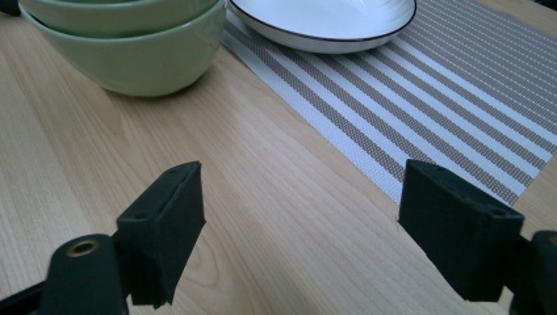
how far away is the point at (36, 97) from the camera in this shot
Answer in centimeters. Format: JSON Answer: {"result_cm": 21}
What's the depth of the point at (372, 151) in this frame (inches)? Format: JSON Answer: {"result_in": 8}
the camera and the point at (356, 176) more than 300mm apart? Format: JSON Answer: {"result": false}
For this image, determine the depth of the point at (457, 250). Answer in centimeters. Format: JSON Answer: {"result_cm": 7}
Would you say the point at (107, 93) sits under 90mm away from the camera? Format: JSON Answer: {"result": false}
